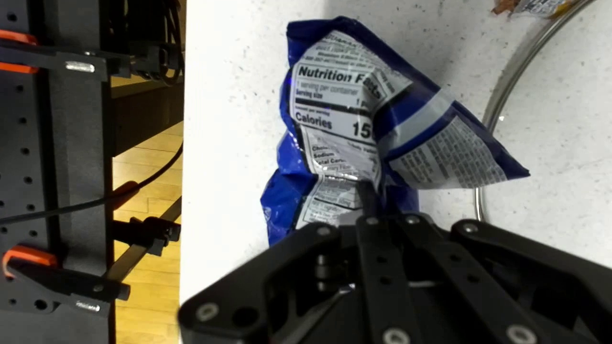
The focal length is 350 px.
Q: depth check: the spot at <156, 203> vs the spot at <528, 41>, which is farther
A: The spot at <156, 203>
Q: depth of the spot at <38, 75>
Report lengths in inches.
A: Approximately 10.7 inches
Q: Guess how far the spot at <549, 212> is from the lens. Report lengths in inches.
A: Approximately 10.7 inches
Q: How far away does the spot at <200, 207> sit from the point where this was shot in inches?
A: Approximately 10.6 inches
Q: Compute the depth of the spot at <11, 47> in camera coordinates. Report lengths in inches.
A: Approximately 9.9 inches
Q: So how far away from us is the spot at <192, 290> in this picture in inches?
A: Approximately 11.5 inches
